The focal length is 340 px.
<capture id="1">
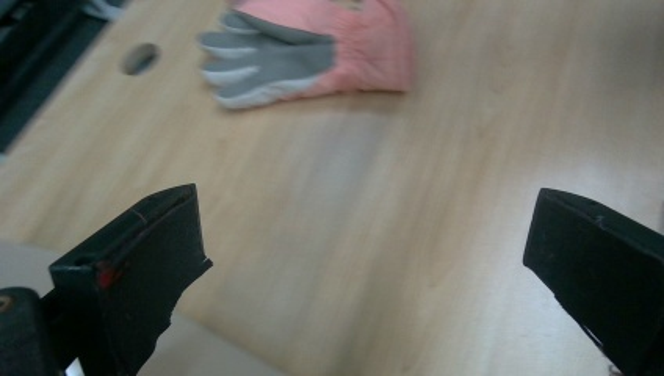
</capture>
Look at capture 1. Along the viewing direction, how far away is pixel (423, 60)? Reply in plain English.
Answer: I'd estimate 32.0 cm.
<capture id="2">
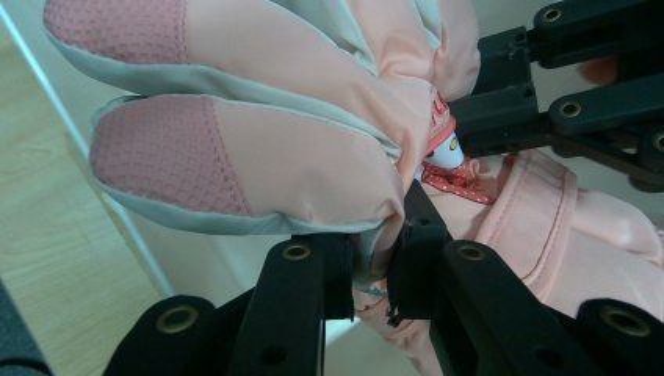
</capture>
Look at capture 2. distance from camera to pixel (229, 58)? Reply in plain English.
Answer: 7.1 cm or so.
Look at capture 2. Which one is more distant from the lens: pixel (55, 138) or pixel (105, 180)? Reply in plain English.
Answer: Pixel (55, 138).
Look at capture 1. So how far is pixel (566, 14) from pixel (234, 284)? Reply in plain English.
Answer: Straight line: 37.7 cm.
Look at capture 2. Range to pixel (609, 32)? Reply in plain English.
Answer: The camera is 10.9 cm from pixel (609, 32).
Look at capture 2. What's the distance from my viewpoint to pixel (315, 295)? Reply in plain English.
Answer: Roughly 6.1 cm.
